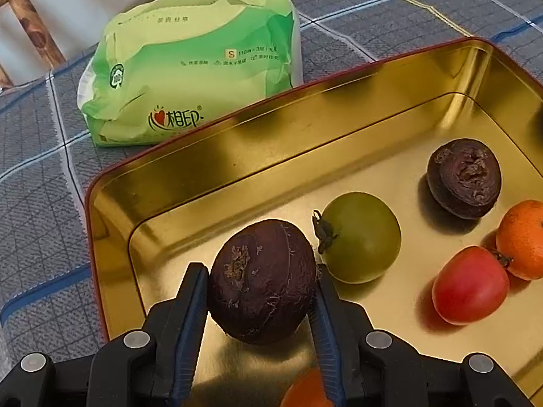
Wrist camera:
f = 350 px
(1) After releasing the red fruit @ <470, 287>, which way in the camera image should the wrist move to get to the dark brown wrinkled fruit @ <264, 269>, right or left?
Solution: left
(2) If the red fruit @ <470, 287> should be pushed toward the dark brown wrinkled fruit @ <264, 269>, do the fingers go on its right or left side in the camera image?
Solution: right
